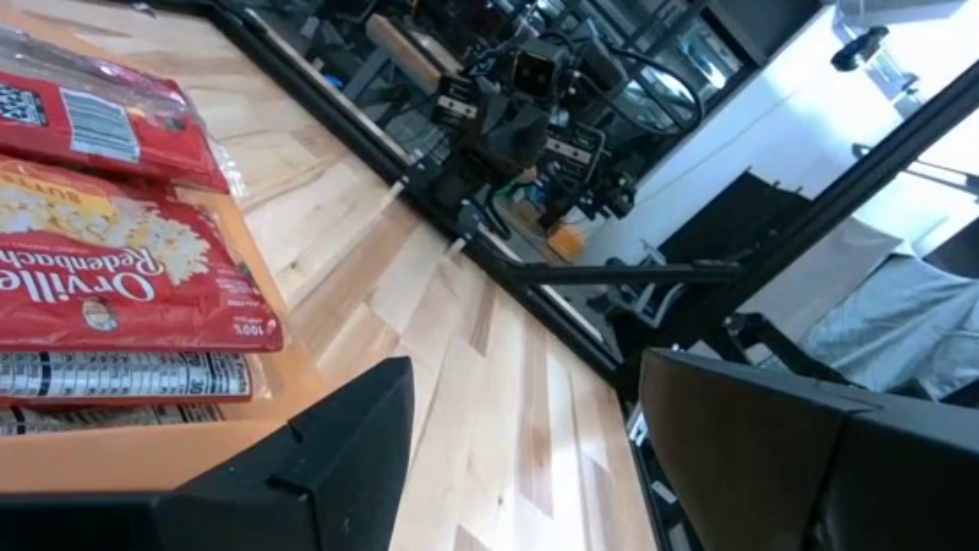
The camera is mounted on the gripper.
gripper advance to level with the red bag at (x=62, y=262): 11.1 cm
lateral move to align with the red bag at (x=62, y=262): 16.9 cm left
